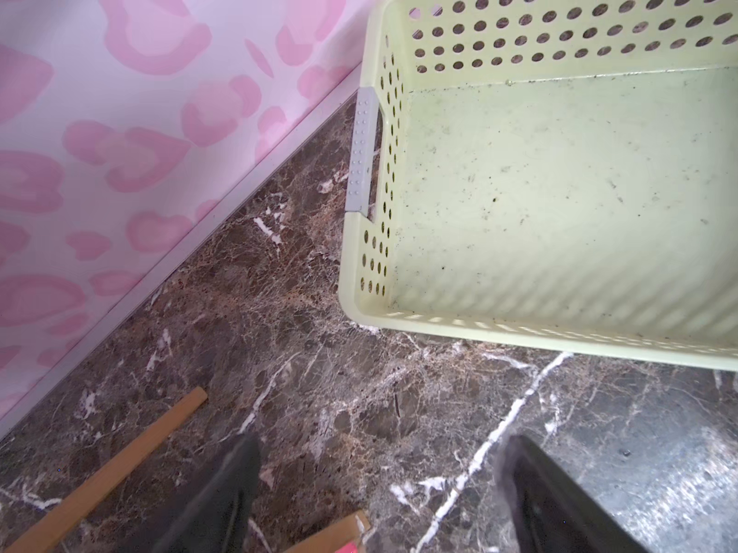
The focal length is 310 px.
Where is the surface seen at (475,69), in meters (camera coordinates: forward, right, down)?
(0.247, 0.087, -0.157)

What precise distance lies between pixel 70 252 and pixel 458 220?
1.134ft

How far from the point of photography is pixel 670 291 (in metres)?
0.207

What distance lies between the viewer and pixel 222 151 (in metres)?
0.303

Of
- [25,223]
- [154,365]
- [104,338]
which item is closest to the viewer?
[25,223]

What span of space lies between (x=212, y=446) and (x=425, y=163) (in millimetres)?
311

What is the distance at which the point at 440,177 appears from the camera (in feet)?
0.860

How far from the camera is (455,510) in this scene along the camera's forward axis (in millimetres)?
231

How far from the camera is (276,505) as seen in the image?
0.272m

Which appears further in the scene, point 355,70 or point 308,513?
point 355,70

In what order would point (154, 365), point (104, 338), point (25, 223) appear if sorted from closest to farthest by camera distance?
point (25, 223) → point (154, 365) → point (104, 338)

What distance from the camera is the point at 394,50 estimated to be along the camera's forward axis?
0.221 metres

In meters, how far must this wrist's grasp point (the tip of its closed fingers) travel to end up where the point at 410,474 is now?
0.179

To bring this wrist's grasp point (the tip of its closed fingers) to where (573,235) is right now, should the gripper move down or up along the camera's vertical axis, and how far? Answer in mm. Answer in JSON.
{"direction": "up", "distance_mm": 79}

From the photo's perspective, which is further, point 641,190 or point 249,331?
point 249,331

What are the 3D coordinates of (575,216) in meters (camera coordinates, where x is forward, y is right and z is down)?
(0.230, 0.158, -0.043)

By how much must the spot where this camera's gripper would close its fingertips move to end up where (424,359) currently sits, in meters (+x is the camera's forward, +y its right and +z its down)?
(0.156, 0.042, 0.013)

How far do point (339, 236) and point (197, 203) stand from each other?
0.160 m

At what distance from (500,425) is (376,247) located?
0.155 metres

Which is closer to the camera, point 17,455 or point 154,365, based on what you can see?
point 154,365

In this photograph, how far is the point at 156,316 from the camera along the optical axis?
0.333 m

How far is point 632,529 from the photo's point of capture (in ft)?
0.653

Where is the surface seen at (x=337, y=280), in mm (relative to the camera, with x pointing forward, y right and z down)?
(281, -28, 3)

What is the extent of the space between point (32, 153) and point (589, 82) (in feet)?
1.364

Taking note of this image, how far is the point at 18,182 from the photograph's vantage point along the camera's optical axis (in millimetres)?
234

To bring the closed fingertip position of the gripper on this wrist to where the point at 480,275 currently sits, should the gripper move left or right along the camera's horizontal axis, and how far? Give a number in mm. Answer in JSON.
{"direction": "right", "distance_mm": 86}

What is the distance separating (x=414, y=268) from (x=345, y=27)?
0.211 meters
